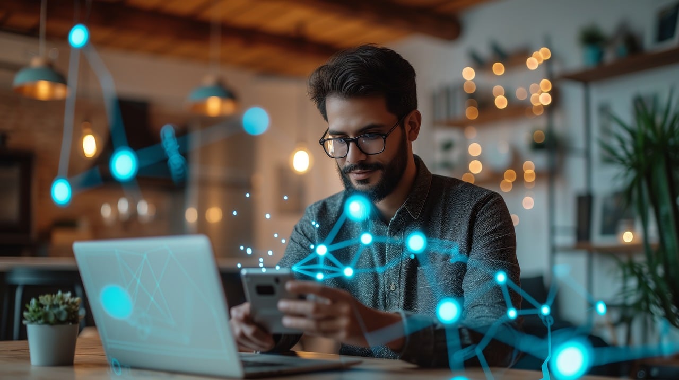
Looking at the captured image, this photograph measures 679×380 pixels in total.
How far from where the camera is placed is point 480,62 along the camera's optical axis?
5.45m

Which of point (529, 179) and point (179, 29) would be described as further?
point (179, 29)

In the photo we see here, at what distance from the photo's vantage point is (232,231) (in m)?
7.66

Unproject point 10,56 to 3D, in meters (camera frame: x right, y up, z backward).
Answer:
(-3.07, 1.24, -6.12)

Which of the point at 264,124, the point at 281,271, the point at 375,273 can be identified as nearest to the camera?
the point at 281,271

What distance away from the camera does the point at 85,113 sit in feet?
21.9

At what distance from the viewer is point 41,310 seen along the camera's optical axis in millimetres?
1394

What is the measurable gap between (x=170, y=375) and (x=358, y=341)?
355 mm

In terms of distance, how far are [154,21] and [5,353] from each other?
4.84 metres

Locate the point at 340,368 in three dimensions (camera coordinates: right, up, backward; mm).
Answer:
(3, -357, -1309)

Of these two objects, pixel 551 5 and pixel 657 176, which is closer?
pixel 657 176

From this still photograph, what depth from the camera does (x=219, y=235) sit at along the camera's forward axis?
757 cm

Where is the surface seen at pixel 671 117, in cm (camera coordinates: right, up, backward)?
(210, 46, -414)

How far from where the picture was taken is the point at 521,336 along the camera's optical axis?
143cm

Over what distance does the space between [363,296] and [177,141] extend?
224 inches

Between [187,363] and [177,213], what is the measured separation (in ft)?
20.5

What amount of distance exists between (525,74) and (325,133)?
3.64 metres

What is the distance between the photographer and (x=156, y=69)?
720 centimetres

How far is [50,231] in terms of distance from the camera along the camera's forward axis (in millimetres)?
6453

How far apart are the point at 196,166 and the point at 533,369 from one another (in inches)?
225

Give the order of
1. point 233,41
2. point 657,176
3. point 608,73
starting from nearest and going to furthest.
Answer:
point 657,176 → point 608,73 → point 233,41

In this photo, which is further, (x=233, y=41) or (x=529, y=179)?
(x=233, y=41)

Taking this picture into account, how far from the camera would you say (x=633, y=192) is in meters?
3.58
